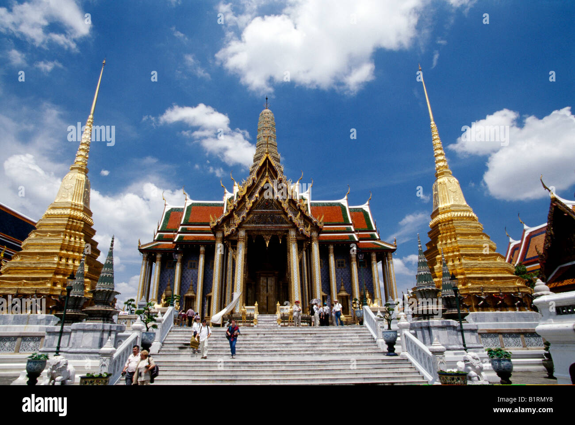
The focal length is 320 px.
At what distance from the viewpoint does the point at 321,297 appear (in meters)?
17.0

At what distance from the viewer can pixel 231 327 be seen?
964cm

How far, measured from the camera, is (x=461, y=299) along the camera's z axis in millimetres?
12641

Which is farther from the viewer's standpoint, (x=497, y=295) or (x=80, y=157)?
(x=80, y=157)

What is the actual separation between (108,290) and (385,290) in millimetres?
17623

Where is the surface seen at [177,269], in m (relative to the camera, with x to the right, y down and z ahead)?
(-7.19, 3.73, 21.06)

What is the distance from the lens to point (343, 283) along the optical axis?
21484 mm

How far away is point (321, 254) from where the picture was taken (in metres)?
22.2

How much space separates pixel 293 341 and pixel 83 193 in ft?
50.5

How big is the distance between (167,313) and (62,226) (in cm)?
925

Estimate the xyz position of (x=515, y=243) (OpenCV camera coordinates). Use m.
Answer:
(19.22, 2.59, 27.25)

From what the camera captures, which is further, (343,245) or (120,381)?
(343,245)

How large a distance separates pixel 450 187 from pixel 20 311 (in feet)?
75.0

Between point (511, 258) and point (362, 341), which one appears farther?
point (511, 258)

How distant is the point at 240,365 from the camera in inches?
344

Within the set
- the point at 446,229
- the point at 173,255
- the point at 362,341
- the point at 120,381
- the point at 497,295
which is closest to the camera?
the point at 120,381

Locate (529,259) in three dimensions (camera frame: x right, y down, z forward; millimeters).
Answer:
(17978, 3471, 24047)

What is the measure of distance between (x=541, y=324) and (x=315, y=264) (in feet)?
41.0

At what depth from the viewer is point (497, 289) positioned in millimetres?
14953

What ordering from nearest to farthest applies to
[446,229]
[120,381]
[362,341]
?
[120,381]
[362,341]
[446,229]

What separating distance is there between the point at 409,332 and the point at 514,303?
8.53m

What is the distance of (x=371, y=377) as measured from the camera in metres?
7.86

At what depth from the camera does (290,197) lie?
18.2 meters
